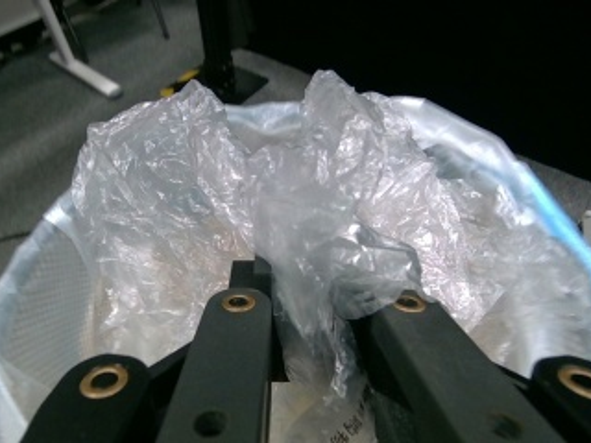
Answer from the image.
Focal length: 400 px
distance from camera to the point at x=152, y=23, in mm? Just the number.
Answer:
2042
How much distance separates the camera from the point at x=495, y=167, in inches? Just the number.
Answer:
7.8
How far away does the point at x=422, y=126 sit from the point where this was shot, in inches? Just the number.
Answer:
8.2
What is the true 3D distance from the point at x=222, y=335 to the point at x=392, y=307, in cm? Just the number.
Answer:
3.2
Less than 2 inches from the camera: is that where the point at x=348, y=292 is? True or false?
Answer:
False
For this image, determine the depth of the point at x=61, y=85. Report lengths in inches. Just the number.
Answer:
68.0
